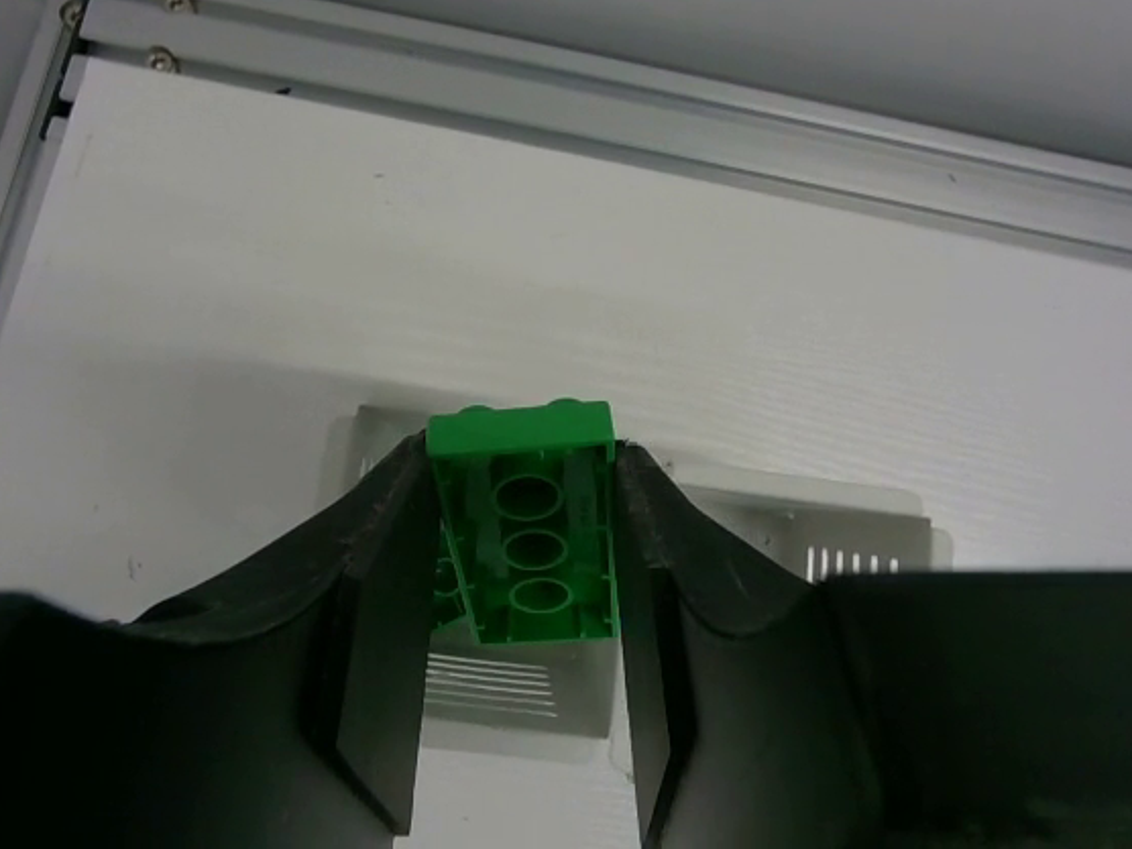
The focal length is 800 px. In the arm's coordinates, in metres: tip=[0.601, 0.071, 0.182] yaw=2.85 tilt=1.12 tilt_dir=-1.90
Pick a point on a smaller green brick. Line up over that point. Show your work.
Smaller green brick: at (522, 473)
Spot straight below the gripper: (527, 460)
Offset right in the image ~ -0.001 m
Offset up in the image ~ -0.004 m
Image right, in the arm's axes = (cos(yaw), sin(yaw)) = (cos(2.85), sin(2.85)) = (-0.958, 0.287)
Image up, in the arm's axes = (-sin(yaw), cos(yaw)) = (-0.287, -0.958)
Move = offset right * image right + offset up * image up = -0.001 * (-0.958, 0.287) + (-0.004) * (-0.287, -0.958) = (0.002, 0.004) m
New position = tip + move = (0.601, 0.071) + (0.002, 0.004) = (0.603, 0.075) m
Length of the move = sqrt(0.002**2 + 0.004**2) = 0.004 m
Already lined up (within 0.02 m)? 0.004 < 0.02, so yes
